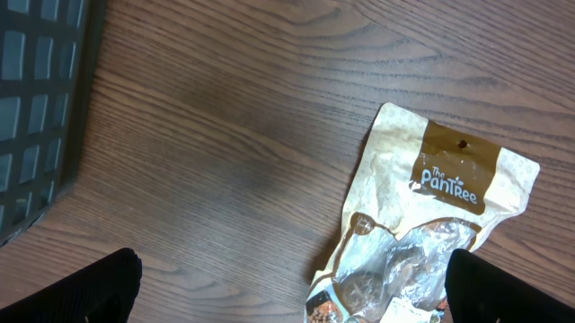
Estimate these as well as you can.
Relative to the grey plastic basket at [50, 28], is the packet at [442, 184] on the left or the right in the image?
Right.

Will the fingertips go beyond the packet at [442, 184] if the gripper is pushed forward 300 mm?
Yes.

Image question: is the grey plastic basket at [50, 28] up or down from the packet at [442, 184]?
Up.

Moving 70 mm along the pointing direction, do the gripper's fingertips overshoot the grey plastic basket at [50, 28]?
No.

